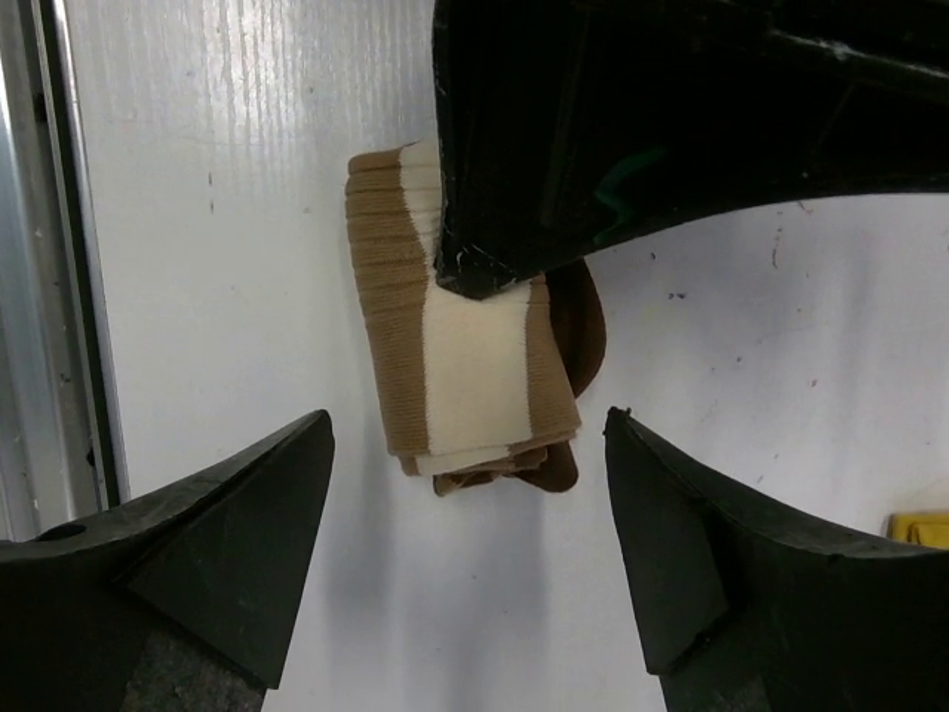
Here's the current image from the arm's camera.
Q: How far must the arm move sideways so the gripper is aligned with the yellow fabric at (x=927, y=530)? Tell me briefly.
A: Should be 17 cm right.
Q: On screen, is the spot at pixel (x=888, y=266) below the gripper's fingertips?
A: No.
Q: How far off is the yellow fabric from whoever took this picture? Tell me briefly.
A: Somewhere near 21 cm.
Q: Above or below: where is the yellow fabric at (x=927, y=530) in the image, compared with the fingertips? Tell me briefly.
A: In the image, the yellow fabric at (x=927, y=530) is below the fingertips.
